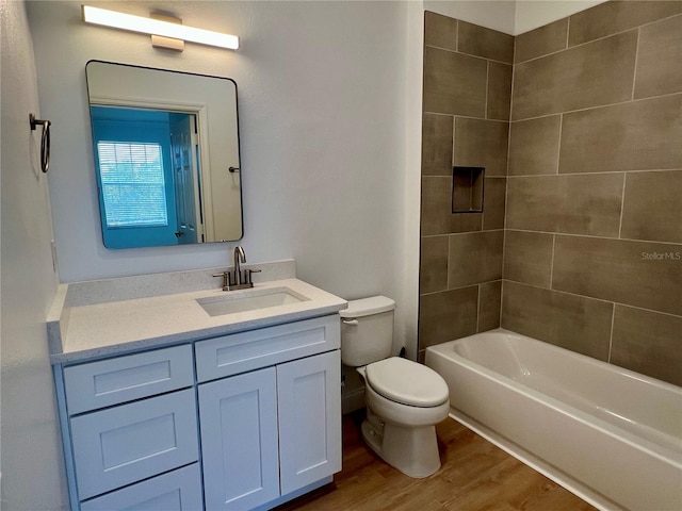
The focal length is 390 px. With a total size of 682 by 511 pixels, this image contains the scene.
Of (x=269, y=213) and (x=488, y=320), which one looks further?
(x=488, y=320)

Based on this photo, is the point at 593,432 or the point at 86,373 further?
the point at 593,432

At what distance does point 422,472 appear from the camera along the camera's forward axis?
1916mm

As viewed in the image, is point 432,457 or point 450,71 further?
point 450,71

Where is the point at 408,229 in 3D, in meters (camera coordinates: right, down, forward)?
(0.43, -0.17, 2.48)

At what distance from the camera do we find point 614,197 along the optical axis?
2.15m

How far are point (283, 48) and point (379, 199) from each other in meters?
0.96

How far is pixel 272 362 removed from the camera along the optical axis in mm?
1531

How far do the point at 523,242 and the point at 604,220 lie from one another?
1.72ft

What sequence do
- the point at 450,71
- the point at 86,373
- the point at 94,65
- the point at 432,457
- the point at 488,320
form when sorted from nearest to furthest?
the point at 86,373 < the point at 94,65 < the point at 432,457 < the point at 450,71 < the point at 488,320

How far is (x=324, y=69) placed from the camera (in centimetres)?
207

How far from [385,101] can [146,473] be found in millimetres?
2120

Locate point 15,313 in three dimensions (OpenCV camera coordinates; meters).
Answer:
(-0.65, 0.12, 0.78)

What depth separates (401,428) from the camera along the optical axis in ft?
6.36

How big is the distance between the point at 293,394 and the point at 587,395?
5.85ft

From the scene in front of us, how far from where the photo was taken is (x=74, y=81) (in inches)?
60.1

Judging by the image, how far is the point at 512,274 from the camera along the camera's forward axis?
2.76 meters

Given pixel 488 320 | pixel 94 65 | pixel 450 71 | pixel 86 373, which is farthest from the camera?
pixel 488 320

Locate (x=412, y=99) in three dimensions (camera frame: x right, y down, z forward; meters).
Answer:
(0.43, -0.93, 2.33)

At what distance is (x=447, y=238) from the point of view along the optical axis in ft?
8.21

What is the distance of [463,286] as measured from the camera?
2621 mm

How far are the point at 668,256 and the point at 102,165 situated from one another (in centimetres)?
267

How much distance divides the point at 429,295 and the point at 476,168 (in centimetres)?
88
